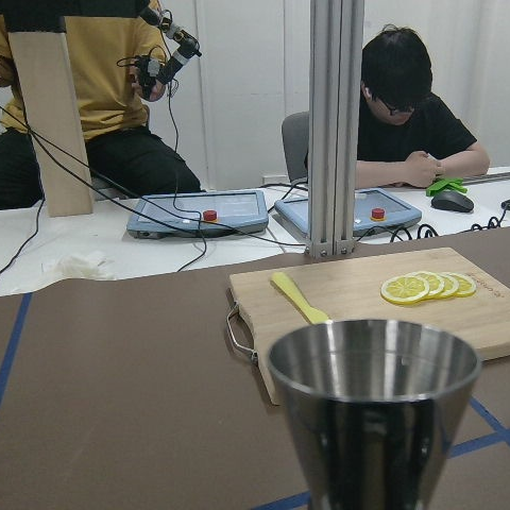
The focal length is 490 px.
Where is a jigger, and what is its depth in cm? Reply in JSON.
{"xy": [342, 413], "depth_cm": 9.3}
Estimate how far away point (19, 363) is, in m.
0.483
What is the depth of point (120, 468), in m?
0.373
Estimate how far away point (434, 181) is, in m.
1.463
